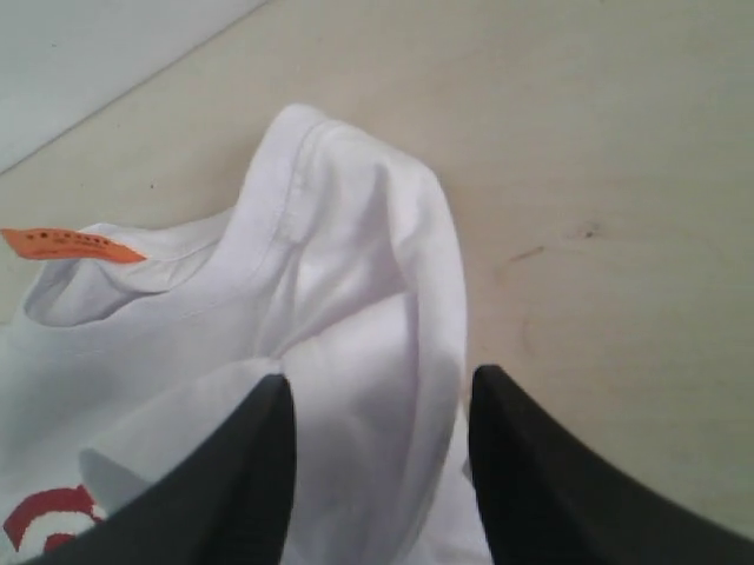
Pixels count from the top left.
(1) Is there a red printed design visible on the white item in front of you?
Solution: Yes, part of a red design shows on it near the bottom left.
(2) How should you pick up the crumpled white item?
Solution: Pinch a raised fold and lift gently.
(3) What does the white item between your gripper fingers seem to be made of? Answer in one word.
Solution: Fabric
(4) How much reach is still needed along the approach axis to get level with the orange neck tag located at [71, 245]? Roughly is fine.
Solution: 10 centimeters
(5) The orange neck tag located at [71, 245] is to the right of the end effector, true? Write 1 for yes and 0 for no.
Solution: 0
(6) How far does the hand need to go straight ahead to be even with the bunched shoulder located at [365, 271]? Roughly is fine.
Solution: 5 centimeters
